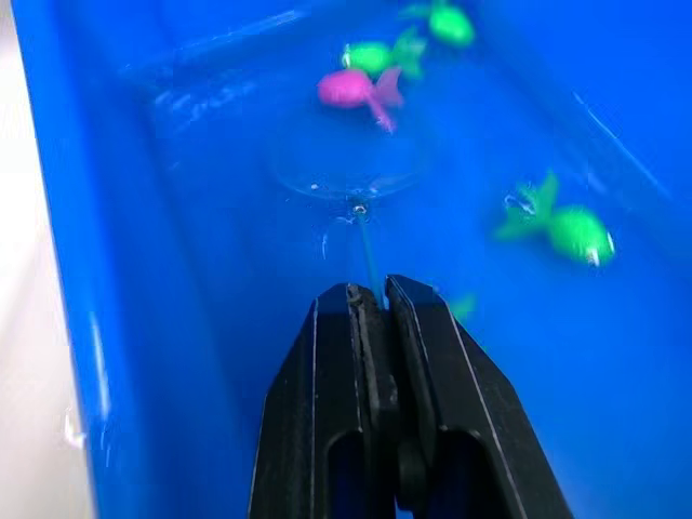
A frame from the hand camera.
| range to the spot at pixel (562,187) | 158 mm |
| the spot at pixel (150,69) z-depth | 179 mm |
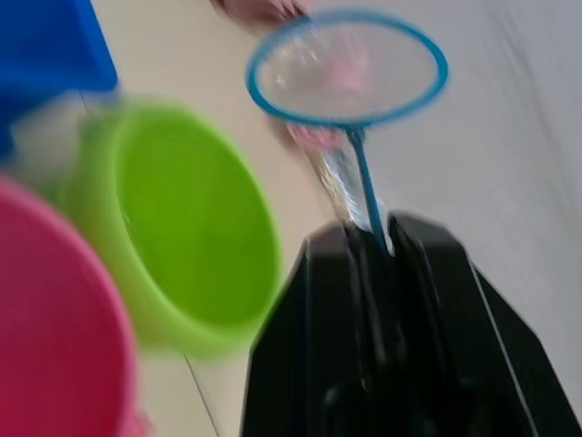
| range to the spot at pixel (566,300) | 599 mm |
| the spot at pixel (220,145) z-depth | 252 mm |
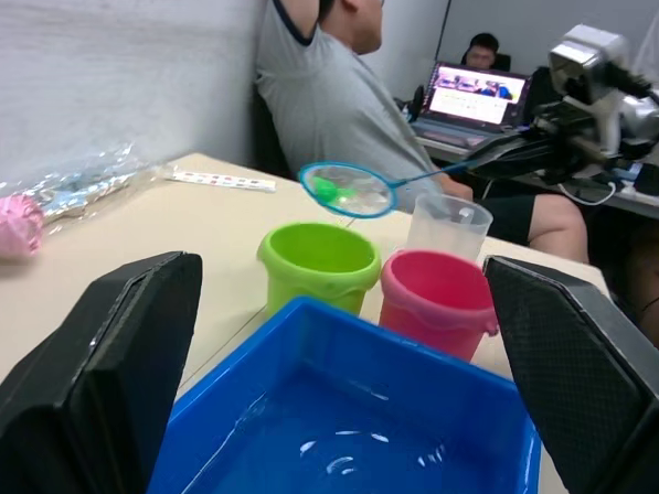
| range to the spot at pixel (54,179) | 590 mm |
| the spot at pixel (399,437) z-depth | 315 mm |
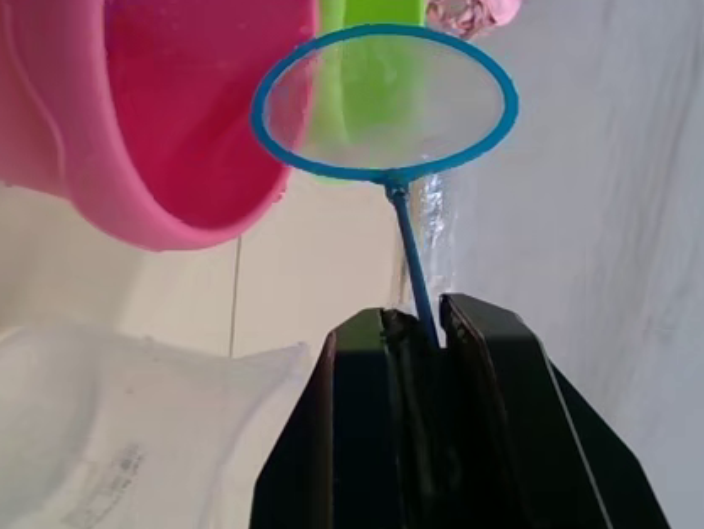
| range to the spot at pixel (277,489) | 63 mm |
| the spot at pixel (694,261) z-depth | 630 mm |
